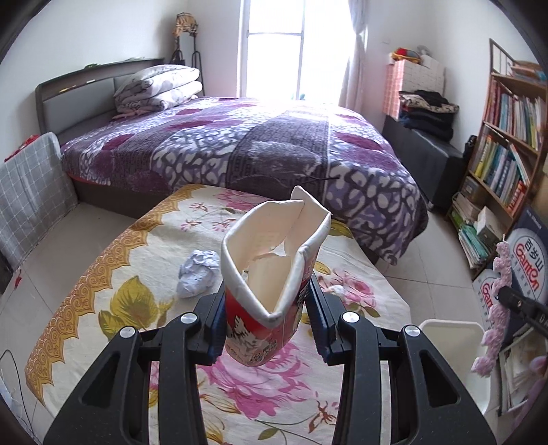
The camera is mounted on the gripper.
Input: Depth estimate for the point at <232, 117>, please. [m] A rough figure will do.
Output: 0.89 meters.
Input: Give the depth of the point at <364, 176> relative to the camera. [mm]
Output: 484 millimeters.
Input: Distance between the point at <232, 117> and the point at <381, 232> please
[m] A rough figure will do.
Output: 0.81 meters.
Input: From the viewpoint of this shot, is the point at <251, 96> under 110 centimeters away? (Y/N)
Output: N.
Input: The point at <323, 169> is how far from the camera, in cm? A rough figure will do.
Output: 50 centimeters.
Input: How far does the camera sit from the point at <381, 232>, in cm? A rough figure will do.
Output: 49 centimeters.
